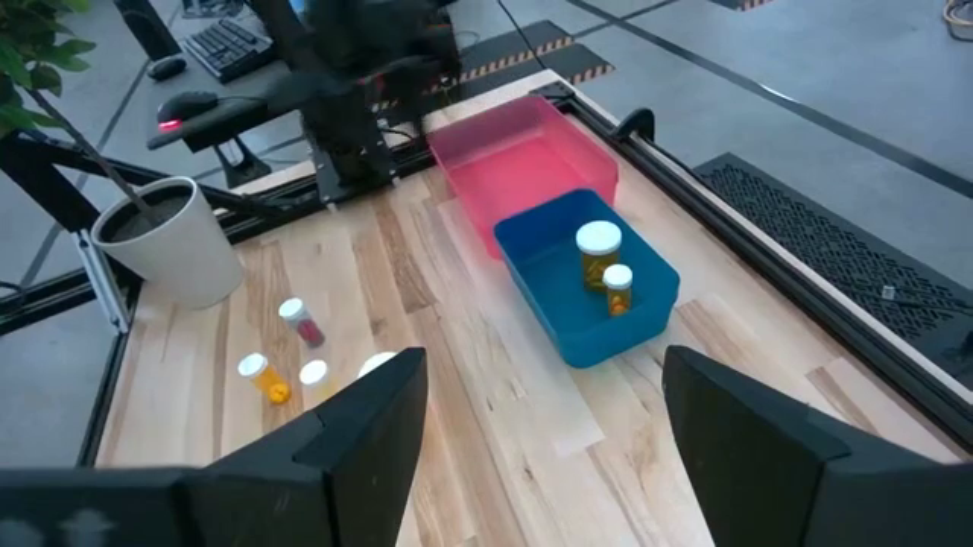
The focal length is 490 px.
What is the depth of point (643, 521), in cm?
37.6
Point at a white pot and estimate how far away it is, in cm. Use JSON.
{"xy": [184, 259], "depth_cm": 63.5}
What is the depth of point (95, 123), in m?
3.38
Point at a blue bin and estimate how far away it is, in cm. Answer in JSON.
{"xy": [593, 335], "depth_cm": 44.6}
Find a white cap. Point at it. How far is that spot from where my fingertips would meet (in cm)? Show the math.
Where the fingertips would meet: at (540, 359), depth: about 10.9 cm
White cap: at (599, 234), depth: about 50.8 cm
Forward = object depth - fingertip depth = 50.8 - 10.9 = 39.9 cm
Right of the fingertips: about 10.0 cm
Down from the fingertips: about -6.1 cm
Total distance = sqrt(forward^2 + right^2 + down^2) = sqrt(39.9^2 + 10.0^2 + (-6.1)^2) = 41.6 cm
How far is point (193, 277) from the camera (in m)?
0.66
